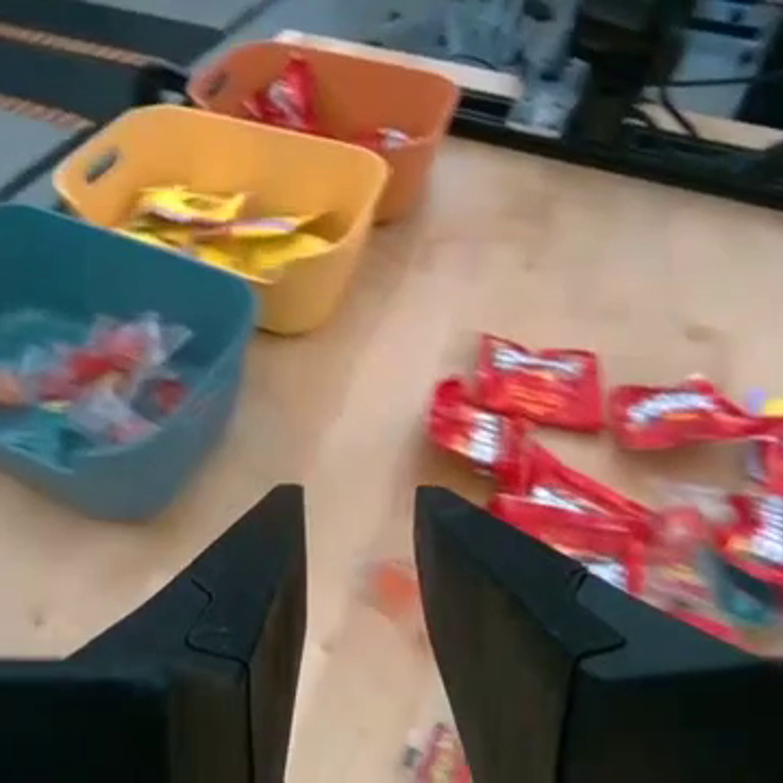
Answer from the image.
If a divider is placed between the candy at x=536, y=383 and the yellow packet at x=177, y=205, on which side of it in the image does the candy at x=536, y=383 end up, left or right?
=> right
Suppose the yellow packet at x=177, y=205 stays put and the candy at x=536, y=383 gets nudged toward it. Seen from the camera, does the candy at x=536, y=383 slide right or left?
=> left
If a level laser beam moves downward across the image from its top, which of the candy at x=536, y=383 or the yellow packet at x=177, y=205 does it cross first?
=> the yellow packet
